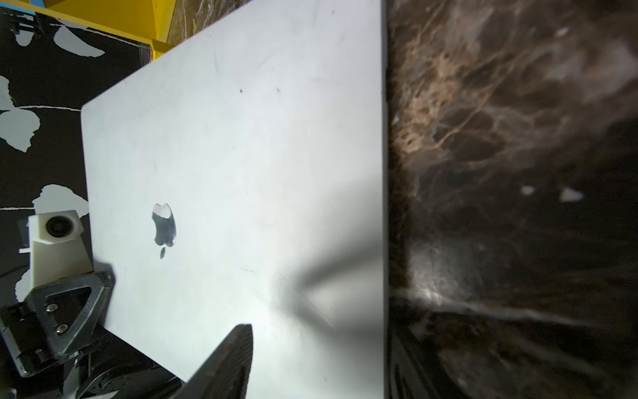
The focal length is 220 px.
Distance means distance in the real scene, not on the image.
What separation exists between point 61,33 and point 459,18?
2.995ft

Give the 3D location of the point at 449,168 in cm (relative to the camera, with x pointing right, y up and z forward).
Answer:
(4.5, 1.2, 7.5)

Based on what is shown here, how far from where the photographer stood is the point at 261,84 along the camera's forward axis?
111 mm

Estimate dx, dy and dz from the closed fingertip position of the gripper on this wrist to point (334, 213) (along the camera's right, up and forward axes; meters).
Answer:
(0.008, 0.047, 0.001)

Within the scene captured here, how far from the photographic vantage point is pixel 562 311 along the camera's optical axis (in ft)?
0.192

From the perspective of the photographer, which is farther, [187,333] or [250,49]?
[187,333]

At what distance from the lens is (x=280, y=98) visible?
0.105 metres

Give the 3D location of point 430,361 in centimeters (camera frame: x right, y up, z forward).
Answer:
(3.6, -4.5, 7.0)

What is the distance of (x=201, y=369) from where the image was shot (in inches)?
2.64

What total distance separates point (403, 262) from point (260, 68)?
0.107m

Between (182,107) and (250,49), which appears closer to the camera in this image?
(250,49)

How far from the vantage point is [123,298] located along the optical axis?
0.204 meters

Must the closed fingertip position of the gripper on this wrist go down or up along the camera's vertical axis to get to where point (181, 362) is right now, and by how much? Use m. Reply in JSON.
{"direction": "down", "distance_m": 0.057}

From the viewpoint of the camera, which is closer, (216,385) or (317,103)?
(216,385)

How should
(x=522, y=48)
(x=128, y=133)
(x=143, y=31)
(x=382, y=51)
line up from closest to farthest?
1. (x=522, y=48)
2. (x=382, y=51)
3. (x=128, y=133)
4. (x=143, y=31)

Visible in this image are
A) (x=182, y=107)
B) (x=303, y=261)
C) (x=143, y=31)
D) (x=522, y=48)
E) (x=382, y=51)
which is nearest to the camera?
(x=522, y=48)

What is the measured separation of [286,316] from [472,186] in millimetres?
99

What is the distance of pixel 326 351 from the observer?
0.105 metres

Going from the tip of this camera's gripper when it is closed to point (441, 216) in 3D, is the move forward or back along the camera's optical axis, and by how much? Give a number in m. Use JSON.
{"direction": "back", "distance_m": 0.017}

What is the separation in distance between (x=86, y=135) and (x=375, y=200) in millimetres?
281

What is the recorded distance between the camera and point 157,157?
163 mm

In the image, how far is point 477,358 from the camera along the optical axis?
2.93 inches

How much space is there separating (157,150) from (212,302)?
4.25 inches

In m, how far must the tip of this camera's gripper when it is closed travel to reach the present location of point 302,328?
0.019

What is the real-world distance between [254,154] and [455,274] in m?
0.101

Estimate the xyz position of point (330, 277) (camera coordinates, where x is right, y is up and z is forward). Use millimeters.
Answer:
(7, -30, 100)

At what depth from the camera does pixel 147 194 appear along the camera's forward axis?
0.571 ft
